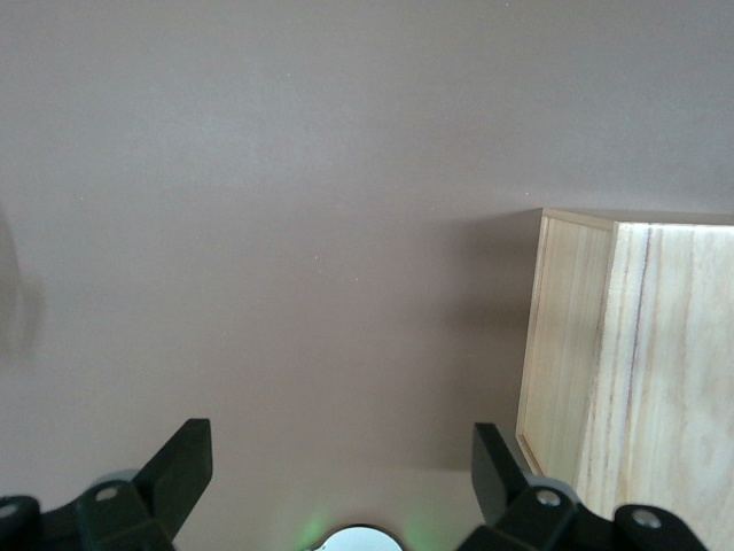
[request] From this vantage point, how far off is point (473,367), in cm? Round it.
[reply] The estimated depth of point (473,367) from the camera is 66 cm.
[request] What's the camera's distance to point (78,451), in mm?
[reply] Looking through the camera, point (78,451) is about 713 mm away.
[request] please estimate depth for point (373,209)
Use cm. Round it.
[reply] Point (373,209) lies at roughly 61 cm from the camera.
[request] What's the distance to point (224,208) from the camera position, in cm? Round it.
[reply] Point (224,208) sits 62 cm from the camera.
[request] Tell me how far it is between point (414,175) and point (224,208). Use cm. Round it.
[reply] The distance separating point (414,175) and point (224,208) is roughly 27 cm.
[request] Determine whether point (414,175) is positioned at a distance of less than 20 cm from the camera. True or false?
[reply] False.
